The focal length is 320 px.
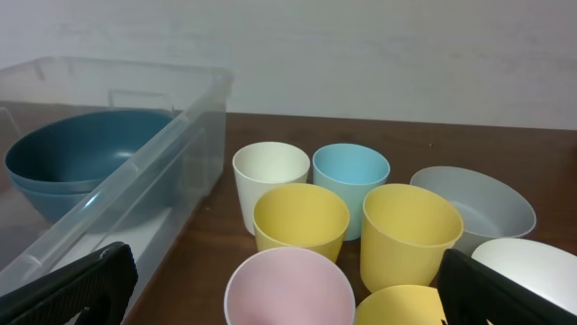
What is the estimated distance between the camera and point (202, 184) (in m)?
0.366

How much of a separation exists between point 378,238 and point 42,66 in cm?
45.5

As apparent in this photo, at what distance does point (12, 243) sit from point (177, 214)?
0.172 meters

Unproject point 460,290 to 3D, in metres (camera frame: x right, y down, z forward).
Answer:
(0.045, 0.033, 0.084)

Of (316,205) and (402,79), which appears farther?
(402,79)

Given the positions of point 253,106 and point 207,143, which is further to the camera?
point 253,106

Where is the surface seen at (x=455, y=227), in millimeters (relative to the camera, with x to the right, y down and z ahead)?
(129, 50, 248)

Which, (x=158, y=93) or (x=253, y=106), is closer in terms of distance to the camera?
(x=158, y=93)

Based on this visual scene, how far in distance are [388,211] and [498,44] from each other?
0.419 metres

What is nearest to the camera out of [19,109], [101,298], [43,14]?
[101,298]

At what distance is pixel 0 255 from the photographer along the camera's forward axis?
30.1 centimetres

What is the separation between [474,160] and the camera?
1.623 feet

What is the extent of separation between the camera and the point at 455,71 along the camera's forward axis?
21.81 inches

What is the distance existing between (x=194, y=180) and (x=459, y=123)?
1.683 feet

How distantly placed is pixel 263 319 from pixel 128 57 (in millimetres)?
528

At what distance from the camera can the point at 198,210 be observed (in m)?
0.372

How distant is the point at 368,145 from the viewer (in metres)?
0.523

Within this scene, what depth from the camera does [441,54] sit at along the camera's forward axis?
1.768ft

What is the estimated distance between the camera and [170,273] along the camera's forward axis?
29.6 centimetres

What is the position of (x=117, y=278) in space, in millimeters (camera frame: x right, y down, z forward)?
(-47, 32, 86)

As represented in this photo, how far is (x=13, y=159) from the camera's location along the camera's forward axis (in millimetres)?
290

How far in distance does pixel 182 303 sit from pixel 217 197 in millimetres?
148

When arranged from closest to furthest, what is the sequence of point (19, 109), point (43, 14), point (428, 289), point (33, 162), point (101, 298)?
point (101, 298) < point (428, 289) < point (33, 162) < point (19, 109) < point (43, 14)
